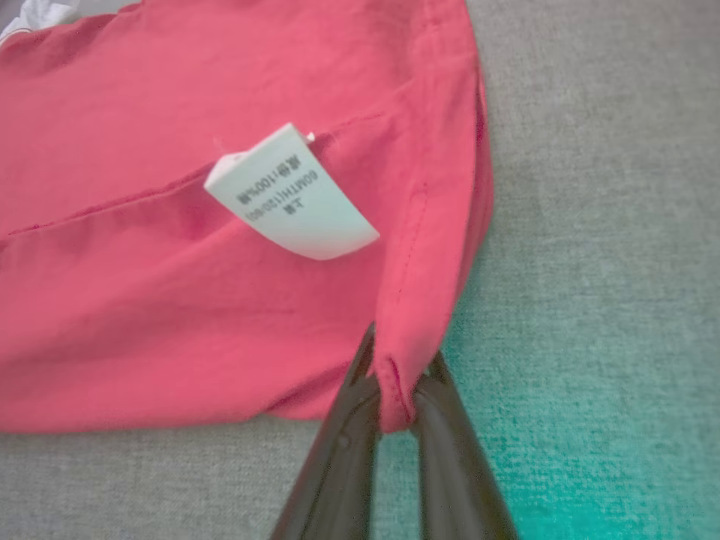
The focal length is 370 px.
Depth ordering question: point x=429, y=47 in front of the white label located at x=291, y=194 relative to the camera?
No.
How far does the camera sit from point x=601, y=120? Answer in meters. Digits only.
0.114
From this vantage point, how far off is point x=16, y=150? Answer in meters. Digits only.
0.191
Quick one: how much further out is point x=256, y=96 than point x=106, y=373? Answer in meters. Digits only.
0.038
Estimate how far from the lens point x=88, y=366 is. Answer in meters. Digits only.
0.126
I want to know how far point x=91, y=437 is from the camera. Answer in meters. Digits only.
0.120
